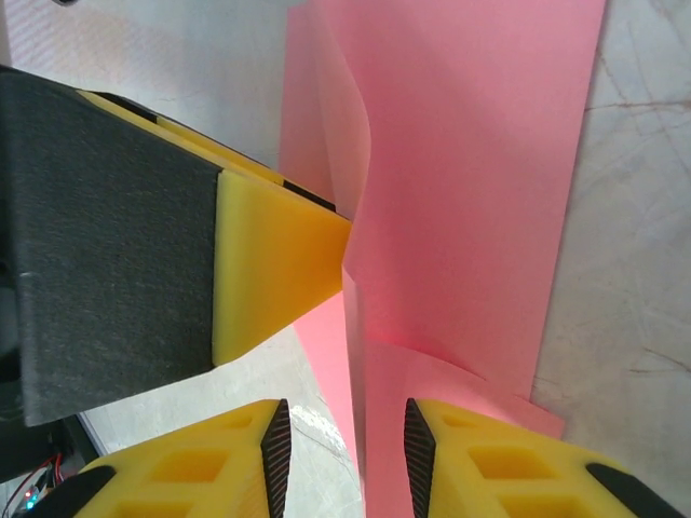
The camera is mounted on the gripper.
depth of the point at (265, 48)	0.147 m
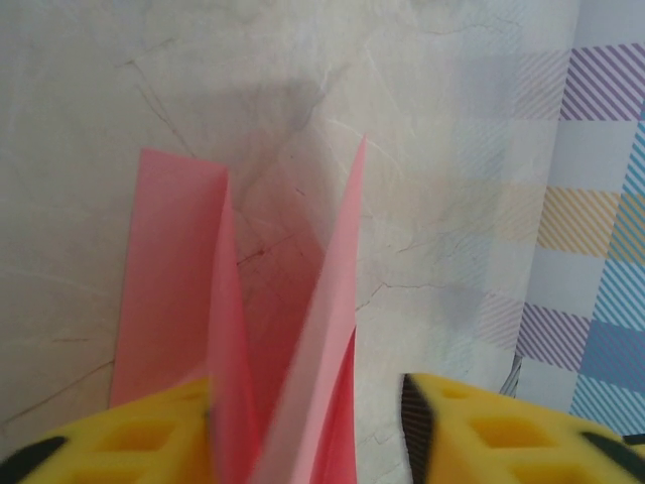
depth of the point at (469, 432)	0.066 m
